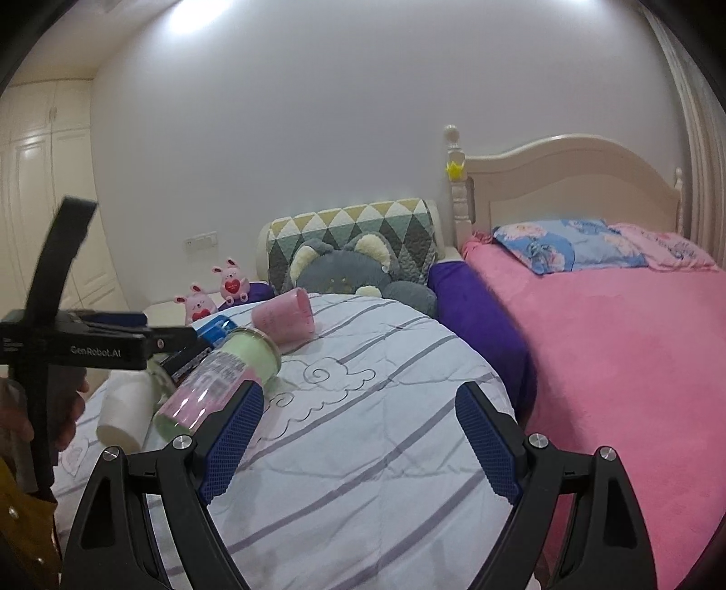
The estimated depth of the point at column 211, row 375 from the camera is 20.3 centimetres.
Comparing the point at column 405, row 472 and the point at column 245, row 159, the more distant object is the point at column 245, row 159.
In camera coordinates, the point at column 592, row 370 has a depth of 37.8 centimetres.
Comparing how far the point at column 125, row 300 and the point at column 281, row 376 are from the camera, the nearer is the point at column 281, row 376.
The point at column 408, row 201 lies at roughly 106.4 centimetres from the camera.
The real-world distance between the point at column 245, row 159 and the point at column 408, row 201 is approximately 76.6 centimetres.
